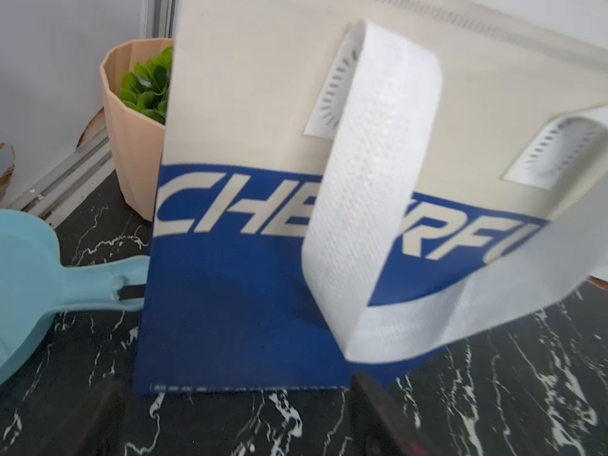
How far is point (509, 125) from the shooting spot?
0.394 feet

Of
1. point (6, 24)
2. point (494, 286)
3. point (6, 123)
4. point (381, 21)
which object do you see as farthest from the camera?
point (6, 123)

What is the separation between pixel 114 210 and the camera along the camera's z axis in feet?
0.937

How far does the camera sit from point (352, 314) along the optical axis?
0.358 feet

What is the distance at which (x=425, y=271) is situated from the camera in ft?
0.531

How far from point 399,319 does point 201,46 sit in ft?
0.467

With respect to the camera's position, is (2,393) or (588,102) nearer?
(588,102)

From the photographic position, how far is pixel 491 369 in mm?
358

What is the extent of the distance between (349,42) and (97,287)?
215mm

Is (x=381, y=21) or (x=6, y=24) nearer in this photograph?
(x=381, y=21)

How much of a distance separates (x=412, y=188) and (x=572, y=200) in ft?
0.301

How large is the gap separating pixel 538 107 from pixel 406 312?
93 mm

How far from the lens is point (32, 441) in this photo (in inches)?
6.75

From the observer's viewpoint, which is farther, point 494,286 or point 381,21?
point 494,286

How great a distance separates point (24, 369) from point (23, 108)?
20.9cm

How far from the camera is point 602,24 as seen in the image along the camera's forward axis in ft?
0.351

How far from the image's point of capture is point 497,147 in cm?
12.5

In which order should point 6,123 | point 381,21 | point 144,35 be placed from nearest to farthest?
point 381,21 < point 6,123 < point 144,35

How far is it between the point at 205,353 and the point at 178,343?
0.019 m

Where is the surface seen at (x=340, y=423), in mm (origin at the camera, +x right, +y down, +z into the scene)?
(24, 135, 260)

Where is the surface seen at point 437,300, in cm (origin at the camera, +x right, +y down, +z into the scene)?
(6.0, 3.1, 17.0)

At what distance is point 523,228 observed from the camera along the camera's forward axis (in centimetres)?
15.6

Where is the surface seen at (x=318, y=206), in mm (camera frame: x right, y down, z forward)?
(3, -6, 98)
